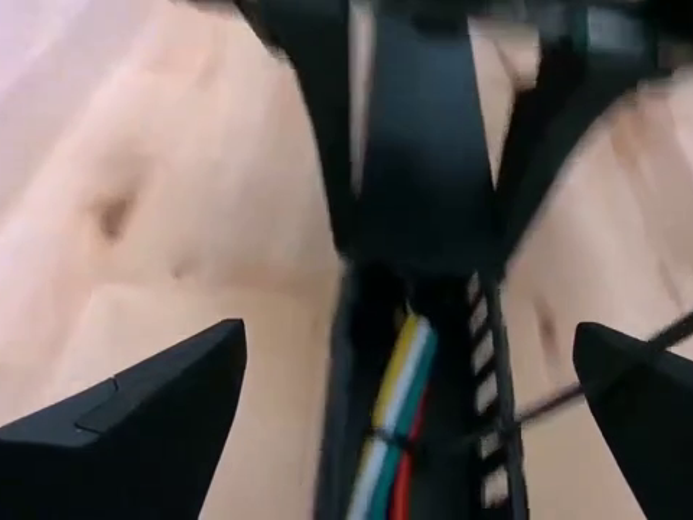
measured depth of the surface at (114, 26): 30 centimetres
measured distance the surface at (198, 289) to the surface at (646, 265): 21 centimetres
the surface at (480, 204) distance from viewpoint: 17 centimetres
